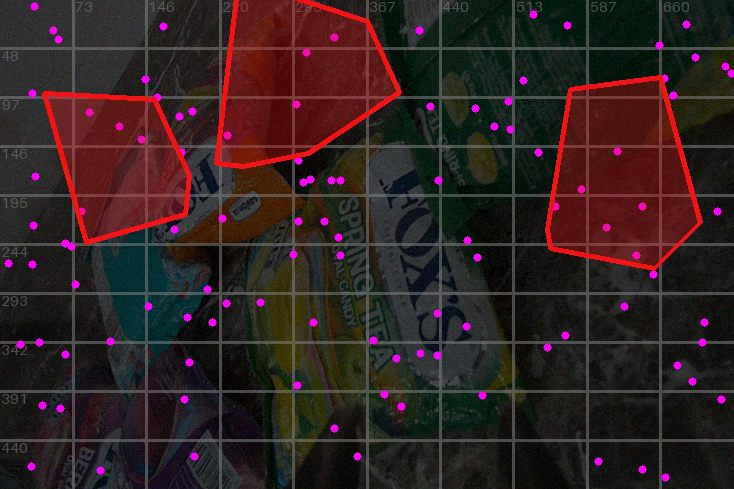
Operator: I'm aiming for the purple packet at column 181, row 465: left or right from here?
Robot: Left.
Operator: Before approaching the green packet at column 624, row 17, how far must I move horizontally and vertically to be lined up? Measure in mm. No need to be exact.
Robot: Right by 58 millimetres / up by 76 millimetres.
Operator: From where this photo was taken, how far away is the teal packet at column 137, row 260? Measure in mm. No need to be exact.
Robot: Roughly 280 millimetres.
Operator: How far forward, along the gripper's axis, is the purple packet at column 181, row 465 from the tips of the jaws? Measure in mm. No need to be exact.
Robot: Roughly 79 millimetres.
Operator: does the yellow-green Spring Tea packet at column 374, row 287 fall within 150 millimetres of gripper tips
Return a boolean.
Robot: True
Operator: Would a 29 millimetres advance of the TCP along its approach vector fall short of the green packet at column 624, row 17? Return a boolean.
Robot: True
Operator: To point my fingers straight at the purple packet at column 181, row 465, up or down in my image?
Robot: Down.
